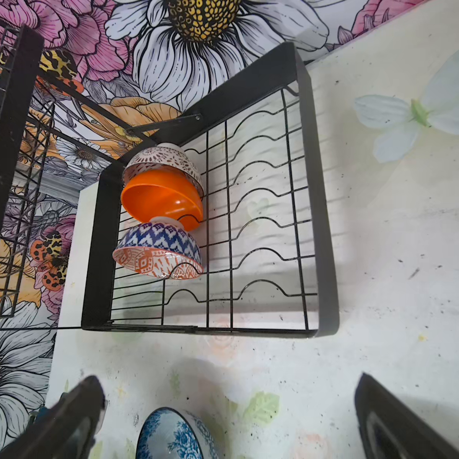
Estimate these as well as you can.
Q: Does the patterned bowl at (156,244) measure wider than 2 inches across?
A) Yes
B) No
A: A
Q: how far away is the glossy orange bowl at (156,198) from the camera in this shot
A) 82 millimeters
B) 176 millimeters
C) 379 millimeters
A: C
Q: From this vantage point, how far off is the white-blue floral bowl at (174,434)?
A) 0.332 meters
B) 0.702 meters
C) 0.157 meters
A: A
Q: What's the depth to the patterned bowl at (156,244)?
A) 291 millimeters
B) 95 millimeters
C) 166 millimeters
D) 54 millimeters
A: A
